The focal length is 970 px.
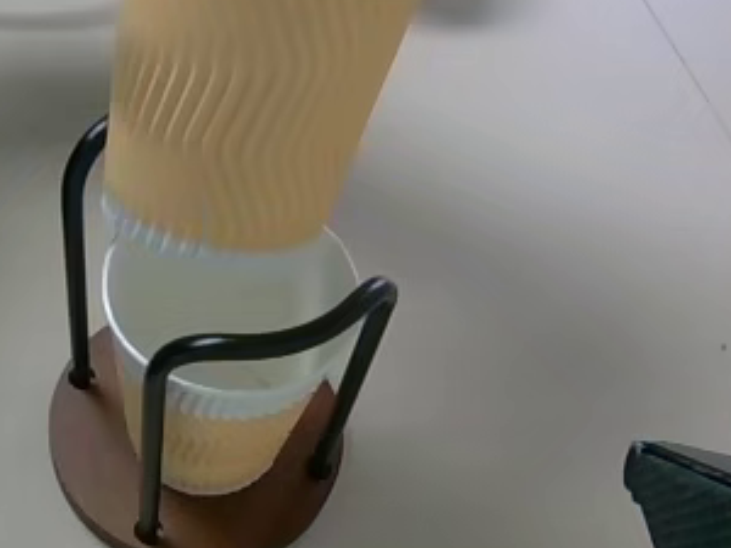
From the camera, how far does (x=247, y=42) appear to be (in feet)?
0.623

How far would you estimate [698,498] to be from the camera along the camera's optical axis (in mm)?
96

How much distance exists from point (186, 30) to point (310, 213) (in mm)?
55

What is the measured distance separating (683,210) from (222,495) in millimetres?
262

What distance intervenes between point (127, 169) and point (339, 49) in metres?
0.059

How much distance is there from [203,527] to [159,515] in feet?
0.050

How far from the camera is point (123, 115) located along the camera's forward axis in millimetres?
214

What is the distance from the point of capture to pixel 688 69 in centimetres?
53.6

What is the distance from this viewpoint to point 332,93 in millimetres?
203

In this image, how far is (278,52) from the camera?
0.191 meters

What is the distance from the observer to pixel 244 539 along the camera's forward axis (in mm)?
315

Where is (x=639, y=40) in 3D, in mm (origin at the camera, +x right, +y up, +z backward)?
(138, 119, -542)

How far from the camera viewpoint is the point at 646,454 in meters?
0.107

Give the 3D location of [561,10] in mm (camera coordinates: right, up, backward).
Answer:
(99, 135, -542)

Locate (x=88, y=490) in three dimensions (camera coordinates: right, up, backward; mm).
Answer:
(-93, -74, -313)

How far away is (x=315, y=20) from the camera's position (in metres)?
0.188
